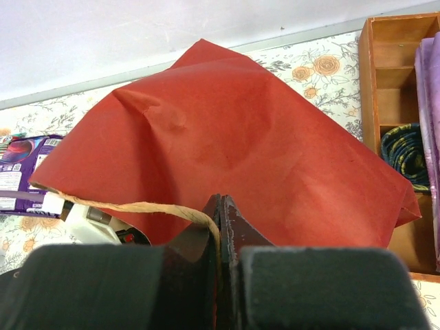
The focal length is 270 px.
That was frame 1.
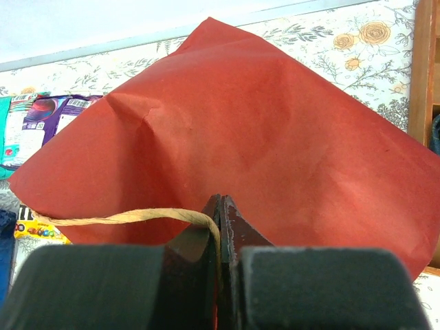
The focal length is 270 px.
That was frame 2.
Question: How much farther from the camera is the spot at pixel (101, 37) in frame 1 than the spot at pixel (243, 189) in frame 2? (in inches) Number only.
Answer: 9.4

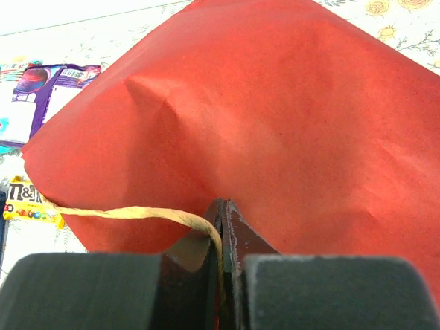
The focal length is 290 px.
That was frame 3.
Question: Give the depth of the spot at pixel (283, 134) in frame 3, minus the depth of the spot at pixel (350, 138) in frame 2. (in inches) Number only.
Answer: -1.8

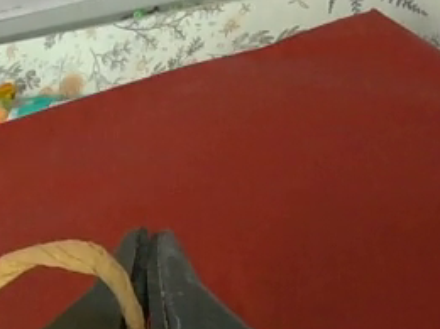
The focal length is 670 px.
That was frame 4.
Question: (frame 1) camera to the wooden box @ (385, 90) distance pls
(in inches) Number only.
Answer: 15.1

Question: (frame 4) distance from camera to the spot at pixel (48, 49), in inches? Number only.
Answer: 26.1

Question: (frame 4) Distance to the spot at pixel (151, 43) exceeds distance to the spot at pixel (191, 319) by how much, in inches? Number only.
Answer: 18.6

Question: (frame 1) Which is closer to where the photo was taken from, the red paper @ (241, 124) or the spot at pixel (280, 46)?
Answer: red paper @ (241, 124)

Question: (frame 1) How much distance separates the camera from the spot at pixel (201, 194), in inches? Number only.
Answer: 7.7

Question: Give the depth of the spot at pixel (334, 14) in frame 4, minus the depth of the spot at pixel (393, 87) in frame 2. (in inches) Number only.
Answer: 4.3

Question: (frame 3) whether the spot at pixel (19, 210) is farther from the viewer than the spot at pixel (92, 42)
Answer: no

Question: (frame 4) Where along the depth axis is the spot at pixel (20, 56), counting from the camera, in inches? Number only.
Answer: 27.3

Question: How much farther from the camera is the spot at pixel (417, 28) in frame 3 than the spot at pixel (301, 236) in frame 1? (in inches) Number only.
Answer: 5.4

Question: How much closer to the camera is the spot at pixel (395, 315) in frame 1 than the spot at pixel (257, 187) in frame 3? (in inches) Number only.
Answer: 5.4

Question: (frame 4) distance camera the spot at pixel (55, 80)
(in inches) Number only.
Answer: 25.3

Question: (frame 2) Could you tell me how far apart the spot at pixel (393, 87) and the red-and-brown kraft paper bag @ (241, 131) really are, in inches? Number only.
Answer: 10.0

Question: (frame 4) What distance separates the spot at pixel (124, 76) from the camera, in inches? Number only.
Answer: 22.7

